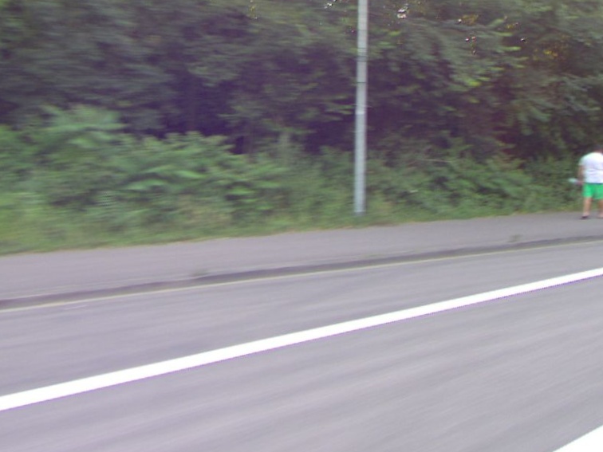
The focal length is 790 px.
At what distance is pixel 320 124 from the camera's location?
69.8 feet

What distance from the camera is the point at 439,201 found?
19.0m

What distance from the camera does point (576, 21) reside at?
1910 cm

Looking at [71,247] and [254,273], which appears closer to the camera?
[254,273]

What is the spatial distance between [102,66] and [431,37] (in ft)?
24.0

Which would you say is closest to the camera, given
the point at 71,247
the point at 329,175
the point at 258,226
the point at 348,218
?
the point at 71,247

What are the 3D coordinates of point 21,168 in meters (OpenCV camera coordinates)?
(-4.95, -0.95, 13.45)

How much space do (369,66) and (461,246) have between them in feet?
20.9

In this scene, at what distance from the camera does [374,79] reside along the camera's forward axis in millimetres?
18762

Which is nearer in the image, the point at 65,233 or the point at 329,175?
the point at 65,233

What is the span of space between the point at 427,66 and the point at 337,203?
16.6 feet

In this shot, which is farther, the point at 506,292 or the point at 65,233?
the point at 65,233

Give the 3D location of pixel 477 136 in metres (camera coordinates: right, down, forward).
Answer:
(4.54, -2.31, 22.00)

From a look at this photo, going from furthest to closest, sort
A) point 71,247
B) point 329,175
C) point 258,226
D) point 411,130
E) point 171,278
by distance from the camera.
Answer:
point 411,130, point 329,175, point 258,226, point 71,247, point 171,278

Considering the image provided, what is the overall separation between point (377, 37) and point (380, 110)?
13.0 feet

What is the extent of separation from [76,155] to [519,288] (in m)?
7.40

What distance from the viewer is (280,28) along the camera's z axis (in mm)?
15253

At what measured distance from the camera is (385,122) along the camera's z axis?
20806 mm

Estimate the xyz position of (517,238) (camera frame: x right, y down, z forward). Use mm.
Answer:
(3620, 175, 14632)

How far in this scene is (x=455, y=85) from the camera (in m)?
19.1

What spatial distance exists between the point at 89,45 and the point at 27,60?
4.03 feet

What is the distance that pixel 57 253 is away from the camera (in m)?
10.7

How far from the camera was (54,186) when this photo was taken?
12.6 meters
